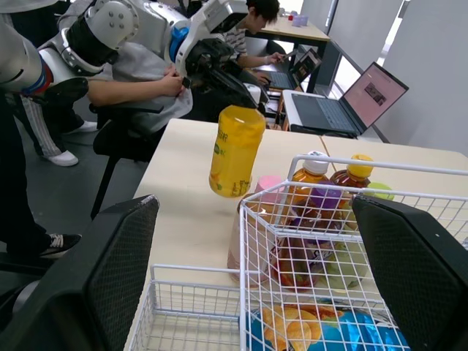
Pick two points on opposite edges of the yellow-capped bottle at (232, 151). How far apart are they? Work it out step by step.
Physical size ≈ 5.9 cm
Edge pixels: (214, 148), (256, 155)
Apparent size = √((256 − 214)² + (155 − 148)²) = 43 px
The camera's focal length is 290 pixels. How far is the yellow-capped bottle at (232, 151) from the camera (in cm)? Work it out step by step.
Depth = focal length × physical size / apparent size = 290 × 5.9 / 43 = 39.8 cm
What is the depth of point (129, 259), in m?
0.074
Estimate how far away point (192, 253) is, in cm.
42.4
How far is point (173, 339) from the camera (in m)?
0.326
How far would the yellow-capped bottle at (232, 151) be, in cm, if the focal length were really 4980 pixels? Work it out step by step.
Depth = focal length × physical size / apparent size = 4980 × 5.9 / 43 = 683.3 cm
